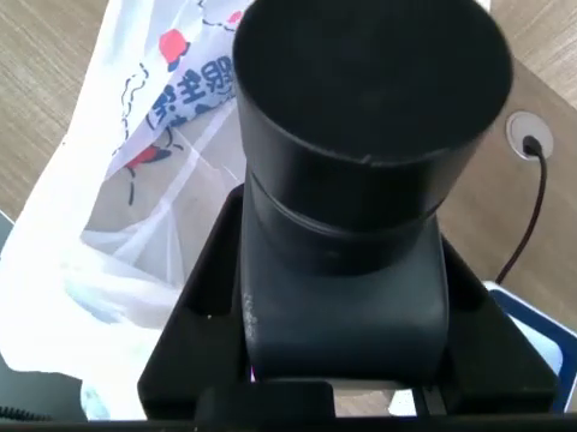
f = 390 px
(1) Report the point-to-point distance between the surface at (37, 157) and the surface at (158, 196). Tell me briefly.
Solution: Just about 9.0cm.
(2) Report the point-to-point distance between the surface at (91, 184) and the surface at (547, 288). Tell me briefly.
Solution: Just about 38.4cm.
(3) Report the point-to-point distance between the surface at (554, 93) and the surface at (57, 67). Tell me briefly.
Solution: Just about 48.0cm.
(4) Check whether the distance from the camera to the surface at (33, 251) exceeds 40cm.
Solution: No.
